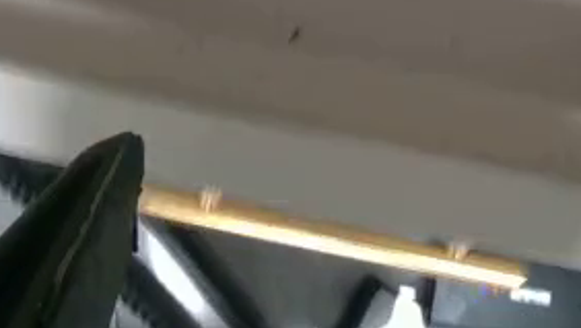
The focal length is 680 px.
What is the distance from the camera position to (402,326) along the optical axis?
2.370 feet

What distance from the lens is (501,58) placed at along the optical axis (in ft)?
1.032

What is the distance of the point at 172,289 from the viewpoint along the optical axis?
0.468 meters

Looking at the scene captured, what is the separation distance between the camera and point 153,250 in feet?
1.545

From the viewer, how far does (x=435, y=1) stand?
0.315m

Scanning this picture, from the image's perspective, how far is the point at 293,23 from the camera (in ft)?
1.045

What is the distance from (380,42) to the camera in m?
0.316

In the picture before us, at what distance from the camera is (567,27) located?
0.312 metres
